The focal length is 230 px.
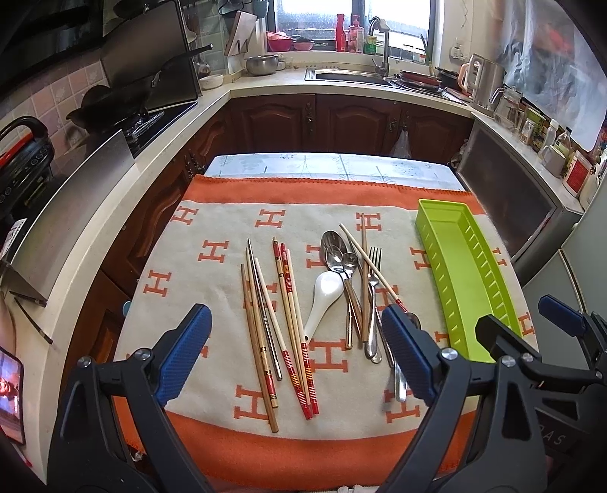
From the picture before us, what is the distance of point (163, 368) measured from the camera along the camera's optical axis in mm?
64

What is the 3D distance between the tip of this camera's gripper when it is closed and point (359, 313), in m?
0.168

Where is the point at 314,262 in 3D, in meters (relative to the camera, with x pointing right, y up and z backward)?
(0.025, -0.034, -0.333)

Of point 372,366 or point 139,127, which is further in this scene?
point 139,127

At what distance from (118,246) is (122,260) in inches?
1.14

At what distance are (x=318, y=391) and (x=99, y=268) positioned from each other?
0.369 meters

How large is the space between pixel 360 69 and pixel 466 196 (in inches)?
41.69

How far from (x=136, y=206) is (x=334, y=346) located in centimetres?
41.5

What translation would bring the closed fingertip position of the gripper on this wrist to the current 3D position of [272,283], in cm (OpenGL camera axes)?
(-3.4, -2.6, -18.2)

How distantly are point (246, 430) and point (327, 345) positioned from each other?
0.140 metres

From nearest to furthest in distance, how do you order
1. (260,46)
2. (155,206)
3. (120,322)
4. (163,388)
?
(163,388), (120,322), (155,206), (260,46)

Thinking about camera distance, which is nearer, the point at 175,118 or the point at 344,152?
the point at 175,118

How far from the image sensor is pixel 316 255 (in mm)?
342

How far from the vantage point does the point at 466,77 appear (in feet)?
2.249

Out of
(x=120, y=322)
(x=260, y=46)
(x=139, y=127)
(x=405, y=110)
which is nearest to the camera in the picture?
(x=120, y=322)

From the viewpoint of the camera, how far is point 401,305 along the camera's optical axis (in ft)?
0.910

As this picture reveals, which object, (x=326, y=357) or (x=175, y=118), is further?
(x=175, y=118)

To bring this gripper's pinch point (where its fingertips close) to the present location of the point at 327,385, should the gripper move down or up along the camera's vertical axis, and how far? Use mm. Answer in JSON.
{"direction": "down", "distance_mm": 129}

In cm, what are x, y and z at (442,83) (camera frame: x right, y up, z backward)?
(83.6, 89.6, -93.2)

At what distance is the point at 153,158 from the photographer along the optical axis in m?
0.395

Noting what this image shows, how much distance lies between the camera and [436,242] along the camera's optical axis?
0.989 feet

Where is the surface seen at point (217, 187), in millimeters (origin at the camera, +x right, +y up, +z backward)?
(-163, 105, -452)

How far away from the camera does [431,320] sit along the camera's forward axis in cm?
26.3

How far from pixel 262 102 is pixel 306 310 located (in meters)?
0.811

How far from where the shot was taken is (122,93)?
41.1 cm

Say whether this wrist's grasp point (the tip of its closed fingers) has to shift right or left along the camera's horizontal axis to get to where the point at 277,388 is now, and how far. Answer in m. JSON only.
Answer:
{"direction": "left", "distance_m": 0.022}

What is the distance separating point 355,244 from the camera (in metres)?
0.334
